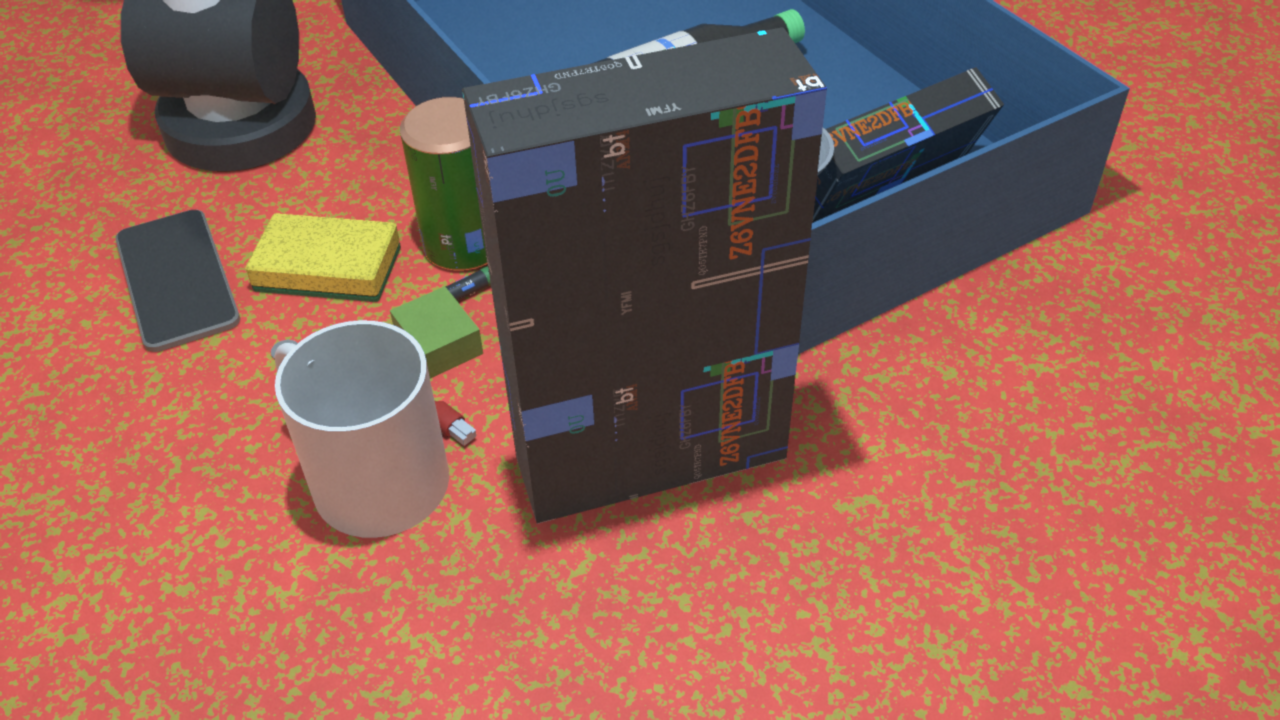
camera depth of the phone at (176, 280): 955 mm
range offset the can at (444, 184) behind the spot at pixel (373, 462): 157 mm
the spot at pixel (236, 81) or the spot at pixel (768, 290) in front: the spot at pixel (768, 290)
